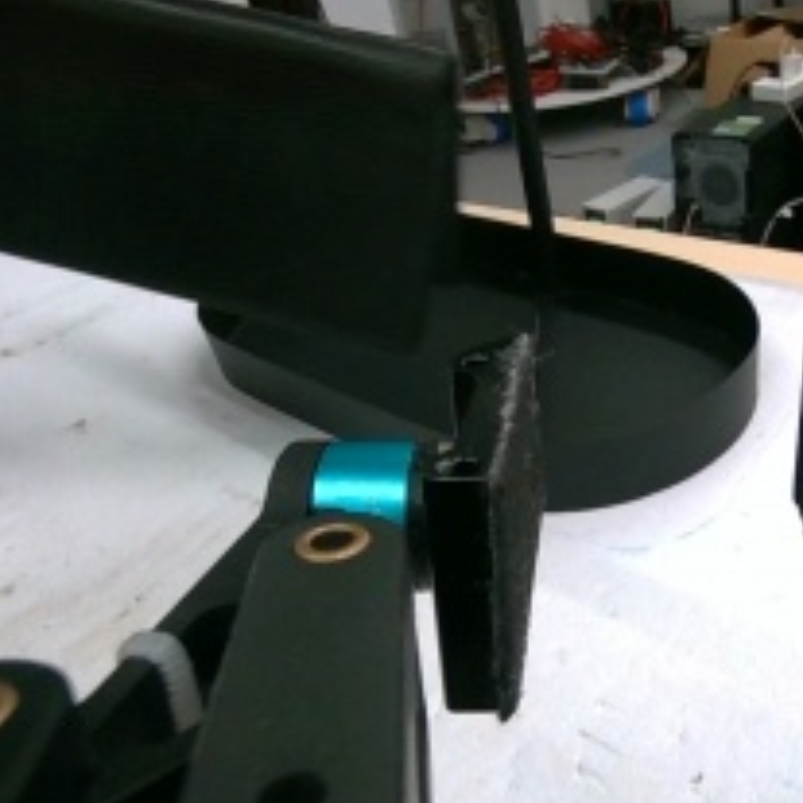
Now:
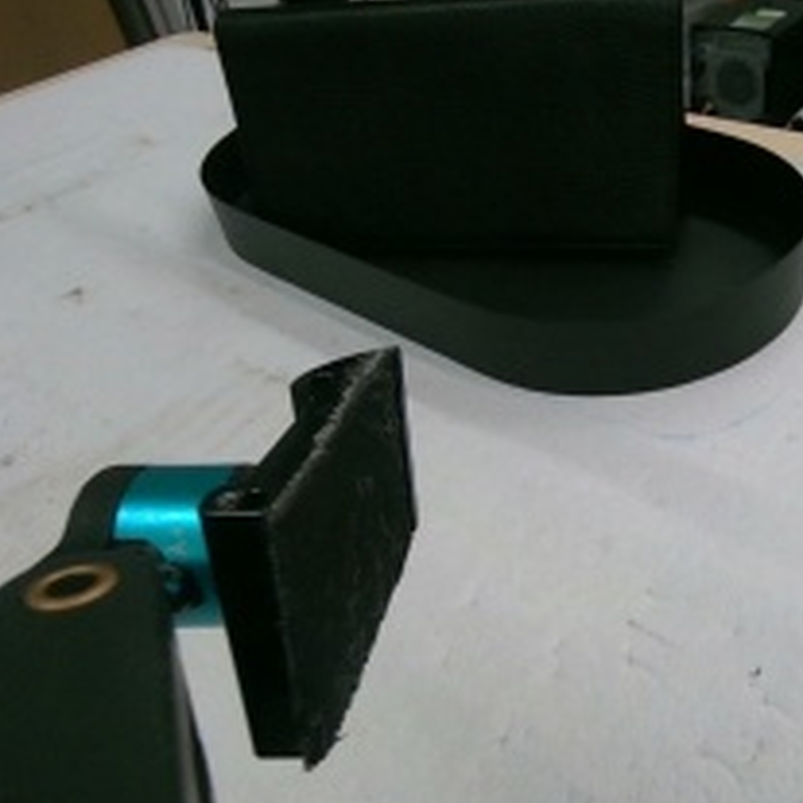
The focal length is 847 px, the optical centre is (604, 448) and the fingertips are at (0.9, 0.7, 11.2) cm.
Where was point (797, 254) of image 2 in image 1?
[746, 367]
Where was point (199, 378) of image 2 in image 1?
[190, 504]
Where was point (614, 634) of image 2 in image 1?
[566, 744]
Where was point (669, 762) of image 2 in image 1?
out of view
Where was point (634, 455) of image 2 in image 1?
[591, 568]
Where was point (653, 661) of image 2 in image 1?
[602, 769]
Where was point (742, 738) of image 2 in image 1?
out of view
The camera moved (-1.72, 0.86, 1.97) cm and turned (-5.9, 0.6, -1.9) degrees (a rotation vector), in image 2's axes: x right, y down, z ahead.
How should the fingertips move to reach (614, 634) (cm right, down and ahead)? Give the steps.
Match in image 1: (566, 744)
Lens distortion: small
Corrected for the turn = (566, 744) rotated by (5.9, -0.6, 1.9) degrees = (550, 648)
Parallax in x = 550 - 614 = -64 px
Pixels from centre = 550 - 604 = -54 px
Depth = (focal length * move right - pixels from centre * move ahead) / parallax = (847 * (-1.72) - (-54) * 1.97) / (-64) = (-1456.84 - (-106.38)) / (-64) = -1350.46 / (-64) = 21.1 cm
Right of the camera = (x - centre x) * depth / focal length = (614 - 604) * 21.1 / 847 = 0.2 cm
Down from the camera = (y - centre y) * depth / focal length = (634 - 448) * 21.1 / 847 = 4.6 cm
From the fingertips = (right, down, depth) - fingertips = (0.2, 4.6, 21.1) - (0.9, 0.7, 11.2) = (-0.7, 3.9, 9.9) cm
Between the fingers? no
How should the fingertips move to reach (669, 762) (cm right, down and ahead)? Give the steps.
Match in image 1: out of view, so can't triangulate
Estimated depth ≈ 18.7 cm
Right of the camera = (x - centre x) * depth / focal length = (669 - 604) * 18.7 / 847 = 1.4 cm
Down from the camera = (y - centre y) * depth / focal length = (762 - 448) * 18.7 / 847 = 6.9 cm
From the fingertips = (right, down, depth) - fingertips = (1.4, 6.9, 18.7) - (0.9, 0.7, 11.2) = (0.5, 6.2, 7.5) cm
Between the fingers? no
